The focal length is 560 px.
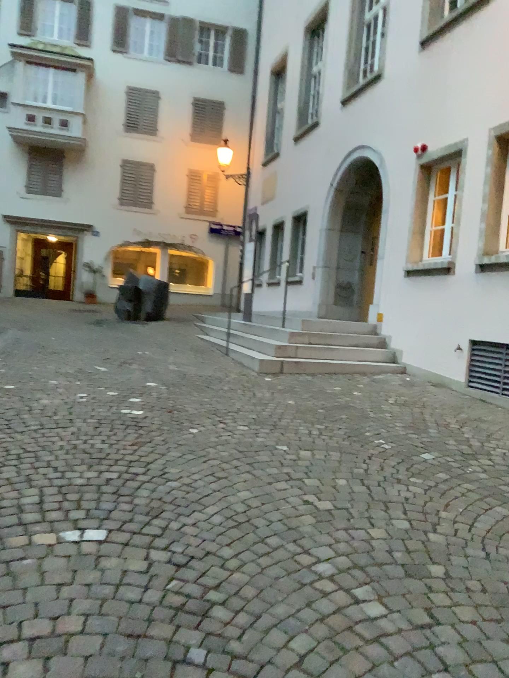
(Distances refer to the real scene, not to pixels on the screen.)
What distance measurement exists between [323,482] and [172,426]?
1.40 meters

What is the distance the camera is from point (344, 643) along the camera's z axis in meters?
2.01

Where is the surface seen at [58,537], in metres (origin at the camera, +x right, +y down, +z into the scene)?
(-0.88, 0.93, 2.53)

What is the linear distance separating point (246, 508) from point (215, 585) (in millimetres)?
754

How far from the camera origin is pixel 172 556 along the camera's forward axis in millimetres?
2480

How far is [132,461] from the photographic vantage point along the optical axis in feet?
11.7

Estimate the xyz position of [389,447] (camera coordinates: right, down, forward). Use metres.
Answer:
(1.02, 0.87, 4.21)

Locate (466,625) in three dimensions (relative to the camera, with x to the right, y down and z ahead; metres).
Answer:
(0.82, 1.13, 2.16)

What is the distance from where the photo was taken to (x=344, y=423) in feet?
15.6

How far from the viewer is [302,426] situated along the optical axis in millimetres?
4609

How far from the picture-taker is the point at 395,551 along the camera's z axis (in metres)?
2.68

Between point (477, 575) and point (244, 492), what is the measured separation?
1.29 metres

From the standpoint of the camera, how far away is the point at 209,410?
487 centimetres

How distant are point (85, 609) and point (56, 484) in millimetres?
1159

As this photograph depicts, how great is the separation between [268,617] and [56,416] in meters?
2.76

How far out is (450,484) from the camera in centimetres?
357

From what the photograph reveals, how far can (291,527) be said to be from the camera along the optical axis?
2854 mm
